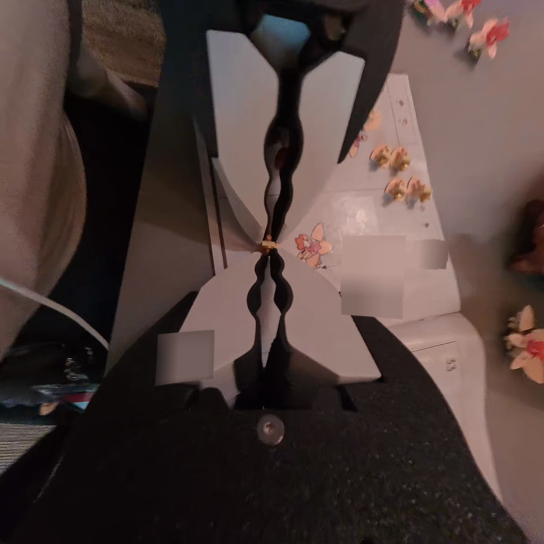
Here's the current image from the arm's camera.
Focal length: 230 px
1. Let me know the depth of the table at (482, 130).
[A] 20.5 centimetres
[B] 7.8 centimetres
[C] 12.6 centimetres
A
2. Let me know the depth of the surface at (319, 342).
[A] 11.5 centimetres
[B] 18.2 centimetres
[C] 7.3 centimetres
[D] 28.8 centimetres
C
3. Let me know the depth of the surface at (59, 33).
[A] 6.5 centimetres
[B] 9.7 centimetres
B
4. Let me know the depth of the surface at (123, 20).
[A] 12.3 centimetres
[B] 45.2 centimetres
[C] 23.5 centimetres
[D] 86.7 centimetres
D
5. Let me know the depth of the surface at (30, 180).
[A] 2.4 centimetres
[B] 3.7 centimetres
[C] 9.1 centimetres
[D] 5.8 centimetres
C
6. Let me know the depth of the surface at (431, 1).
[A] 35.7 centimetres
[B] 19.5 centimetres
B
